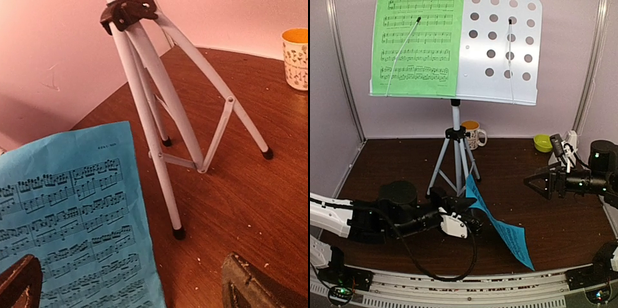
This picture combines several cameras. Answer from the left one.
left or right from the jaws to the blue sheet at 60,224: Left.
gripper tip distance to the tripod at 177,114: 23 cm.
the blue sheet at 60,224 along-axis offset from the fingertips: 9 cm.
